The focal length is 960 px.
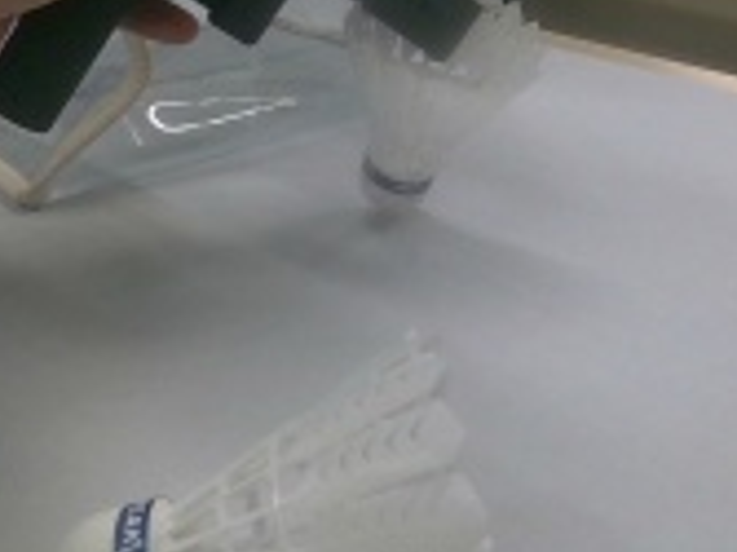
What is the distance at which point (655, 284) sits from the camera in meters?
0.300

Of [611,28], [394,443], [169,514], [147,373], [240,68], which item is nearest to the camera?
[394,443]

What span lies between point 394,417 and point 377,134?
18.3cm

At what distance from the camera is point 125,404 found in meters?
0.241

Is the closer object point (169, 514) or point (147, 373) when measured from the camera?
point (169, 514)

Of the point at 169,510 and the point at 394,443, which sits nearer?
the point at 394,443

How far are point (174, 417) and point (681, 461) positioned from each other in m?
0.121

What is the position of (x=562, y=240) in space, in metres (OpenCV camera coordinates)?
(0.066, -0.012, 0.326)

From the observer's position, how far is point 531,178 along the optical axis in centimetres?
37.6

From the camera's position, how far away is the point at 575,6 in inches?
62.23

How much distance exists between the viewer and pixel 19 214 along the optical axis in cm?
33.7

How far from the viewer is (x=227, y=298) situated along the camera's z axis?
0.944 ft

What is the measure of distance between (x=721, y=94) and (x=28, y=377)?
0.366 metres

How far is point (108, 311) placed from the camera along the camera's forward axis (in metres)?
0.280

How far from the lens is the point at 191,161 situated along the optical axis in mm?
385

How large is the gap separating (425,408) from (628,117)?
33.1 cm

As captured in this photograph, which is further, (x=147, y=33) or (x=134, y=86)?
(x=134, y=86)

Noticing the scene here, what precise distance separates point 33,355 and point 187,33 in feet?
0.377

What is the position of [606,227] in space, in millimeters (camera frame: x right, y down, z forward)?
(83, -17, 336)

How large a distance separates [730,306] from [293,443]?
17.8cm

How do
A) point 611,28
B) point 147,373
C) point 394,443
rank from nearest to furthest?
point 394,443 → point 147,373 → point 611,28

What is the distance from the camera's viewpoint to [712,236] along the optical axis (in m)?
0.333

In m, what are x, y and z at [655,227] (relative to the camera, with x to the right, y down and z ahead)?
(0.100, -0.017, 0.337)
